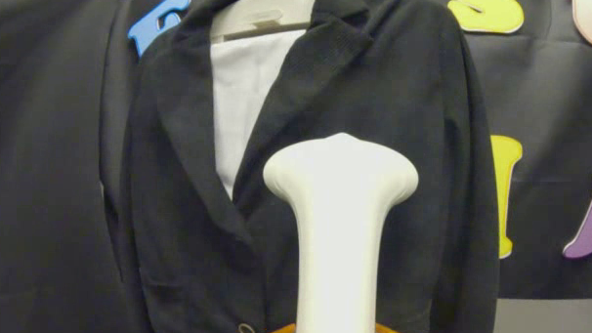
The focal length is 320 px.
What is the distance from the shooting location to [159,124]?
0.331m

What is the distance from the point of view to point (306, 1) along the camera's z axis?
315 millimetres

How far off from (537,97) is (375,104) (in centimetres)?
54.1

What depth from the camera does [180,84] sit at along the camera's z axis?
32.4 centimetres

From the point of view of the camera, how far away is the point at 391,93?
0.852ft

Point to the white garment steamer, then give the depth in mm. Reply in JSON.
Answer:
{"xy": [336, 255], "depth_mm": 123}

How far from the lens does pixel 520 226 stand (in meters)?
0.559

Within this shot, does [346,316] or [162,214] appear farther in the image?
[162,214]

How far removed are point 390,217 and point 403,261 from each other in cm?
4.6

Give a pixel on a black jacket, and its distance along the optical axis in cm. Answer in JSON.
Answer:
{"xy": [371, 94], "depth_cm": 26.4}

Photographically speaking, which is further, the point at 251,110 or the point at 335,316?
the point at 251,110

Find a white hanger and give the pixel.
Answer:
(268, 2)

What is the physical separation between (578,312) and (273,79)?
578 millimetres

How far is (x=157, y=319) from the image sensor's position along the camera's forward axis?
1.097 ft

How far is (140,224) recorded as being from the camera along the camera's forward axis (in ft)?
1.162

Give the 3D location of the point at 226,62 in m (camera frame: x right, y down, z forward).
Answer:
(-0.079, -0.131, 0.323)

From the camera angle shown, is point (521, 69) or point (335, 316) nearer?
point (335, 316)

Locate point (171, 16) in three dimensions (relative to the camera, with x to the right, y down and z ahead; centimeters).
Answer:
(-41.6, -56.5, 84.5)

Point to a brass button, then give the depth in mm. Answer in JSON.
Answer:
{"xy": [245, 331], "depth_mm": 285}

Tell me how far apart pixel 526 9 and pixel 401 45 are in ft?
1.976

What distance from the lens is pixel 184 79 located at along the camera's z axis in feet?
1.067
